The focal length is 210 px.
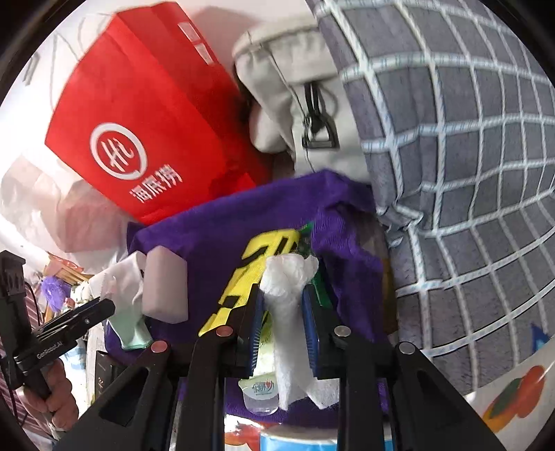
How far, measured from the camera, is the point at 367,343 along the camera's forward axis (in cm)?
6.8

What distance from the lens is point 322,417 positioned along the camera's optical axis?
0.093 m

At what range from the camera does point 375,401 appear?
0.042 meters

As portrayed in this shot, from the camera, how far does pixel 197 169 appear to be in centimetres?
20.8

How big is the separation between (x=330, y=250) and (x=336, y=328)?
0.255 feet

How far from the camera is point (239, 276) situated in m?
0.163

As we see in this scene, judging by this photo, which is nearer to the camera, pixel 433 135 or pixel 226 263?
pixel 433 135

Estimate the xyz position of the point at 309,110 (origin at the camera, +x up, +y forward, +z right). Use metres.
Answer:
(0.106, 0.158, 0.023)

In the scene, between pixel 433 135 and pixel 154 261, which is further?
pixel 154 261

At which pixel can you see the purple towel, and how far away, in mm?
(225,229), 250 mm

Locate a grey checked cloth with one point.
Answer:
[468, 173]

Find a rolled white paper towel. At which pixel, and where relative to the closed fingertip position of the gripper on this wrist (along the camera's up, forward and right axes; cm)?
(288, 312), offset (-0.5, -1.9, 0.3)

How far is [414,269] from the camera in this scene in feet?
0.384

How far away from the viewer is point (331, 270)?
15.0 centimetres

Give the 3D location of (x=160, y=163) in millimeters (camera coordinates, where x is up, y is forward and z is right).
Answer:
(79, 197, -131)

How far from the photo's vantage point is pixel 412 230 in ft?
0.411

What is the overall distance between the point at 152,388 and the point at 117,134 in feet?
0.759

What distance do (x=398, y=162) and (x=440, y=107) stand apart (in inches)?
1.81

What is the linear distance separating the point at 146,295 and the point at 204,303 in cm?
6.6

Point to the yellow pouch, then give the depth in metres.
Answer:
(250, 271), 0.158 metres

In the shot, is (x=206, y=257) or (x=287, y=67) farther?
(x=206, y=257)
